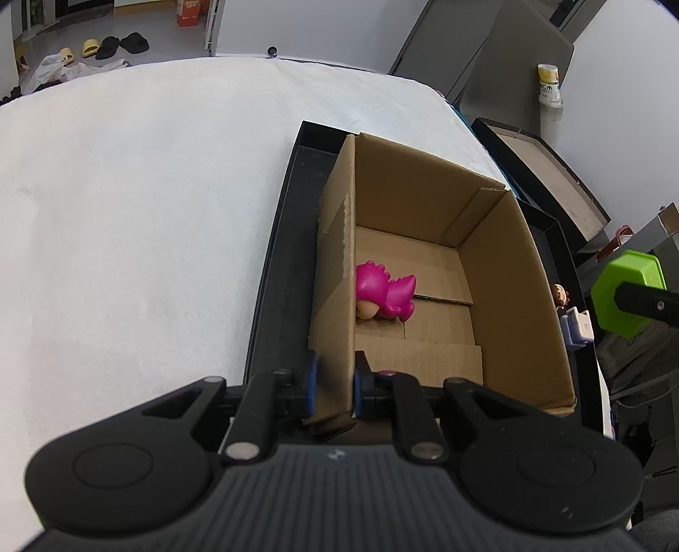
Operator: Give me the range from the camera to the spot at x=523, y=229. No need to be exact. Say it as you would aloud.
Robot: nine inches
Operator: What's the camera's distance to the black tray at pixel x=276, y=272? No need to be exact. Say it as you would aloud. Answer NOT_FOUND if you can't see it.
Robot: ten inches
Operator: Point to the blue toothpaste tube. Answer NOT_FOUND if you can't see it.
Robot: NOT_FOUND
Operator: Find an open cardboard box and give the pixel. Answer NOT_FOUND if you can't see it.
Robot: x=516, y=272
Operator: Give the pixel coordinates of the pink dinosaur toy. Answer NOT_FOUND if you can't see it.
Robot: x=384, y=291
